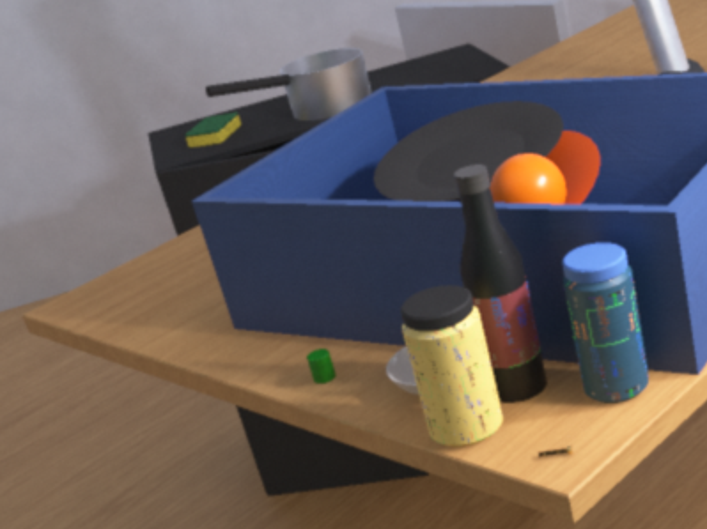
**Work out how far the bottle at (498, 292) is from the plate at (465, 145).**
0.42 metres

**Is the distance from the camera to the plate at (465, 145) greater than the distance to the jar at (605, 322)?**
yes

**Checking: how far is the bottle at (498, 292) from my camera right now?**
1.08 metres

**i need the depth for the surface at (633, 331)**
1.05 metres

